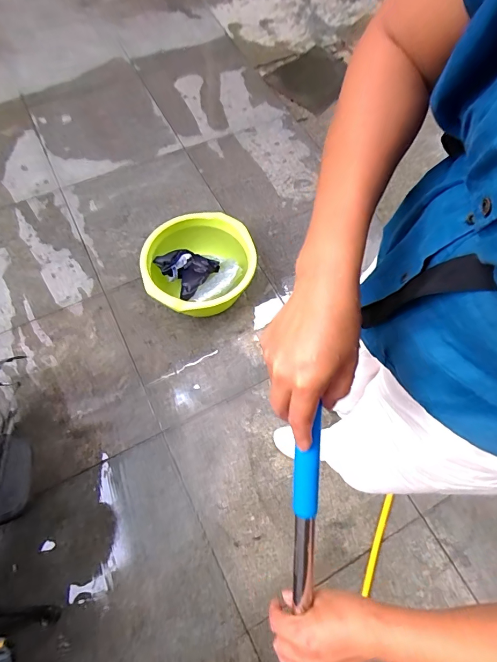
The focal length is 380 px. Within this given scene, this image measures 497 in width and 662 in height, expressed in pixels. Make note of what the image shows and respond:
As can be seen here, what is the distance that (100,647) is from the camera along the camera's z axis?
0.98 meters

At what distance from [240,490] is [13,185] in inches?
62.94

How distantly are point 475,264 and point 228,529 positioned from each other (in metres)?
1.04

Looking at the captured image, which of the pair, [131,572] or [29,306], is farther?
[29,306]

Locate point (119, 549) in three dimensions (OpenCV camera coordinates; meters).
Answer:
(-0.366, 0.621, 1.076)

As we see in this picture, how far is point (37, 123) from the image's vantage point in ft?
5.68

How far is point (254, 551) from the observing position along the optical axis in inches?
42.02

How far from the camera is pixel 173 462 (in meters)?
1.18

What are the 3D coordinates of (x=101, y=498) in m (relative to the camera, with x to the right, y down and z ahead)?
(-0.436, 0.496, 1.118)

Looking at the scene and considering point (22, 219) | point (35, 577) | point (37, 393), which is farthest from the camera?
point (22, 219)

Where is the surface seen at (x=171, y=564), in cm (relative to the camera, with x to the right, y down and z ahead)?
(-21.6, 65.4, 106.1)

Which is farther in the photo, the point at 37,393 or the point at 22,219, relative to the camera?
the point at 22,219

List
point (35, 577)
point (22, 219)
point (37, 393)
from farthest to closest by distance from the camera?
point (22, 219) → point (37, 393) → point (35, 577)

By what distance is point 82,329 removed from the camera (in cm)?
136.6

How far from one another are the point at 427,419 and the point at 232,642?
922mm

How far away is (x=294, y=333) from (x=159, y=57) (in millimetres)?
2347

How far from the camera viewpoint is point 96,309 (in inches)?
54.72

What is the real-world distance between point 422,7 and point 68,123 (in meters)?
2.01

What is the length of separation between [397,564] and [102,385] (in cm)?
105.2

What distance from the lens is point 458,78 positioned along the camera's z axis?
0.874ft

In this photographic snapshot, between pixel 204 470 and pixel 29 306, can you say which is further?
pixel 29 306

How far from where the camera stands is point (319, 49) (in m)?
2.06

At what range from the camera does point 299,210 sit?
1601mm
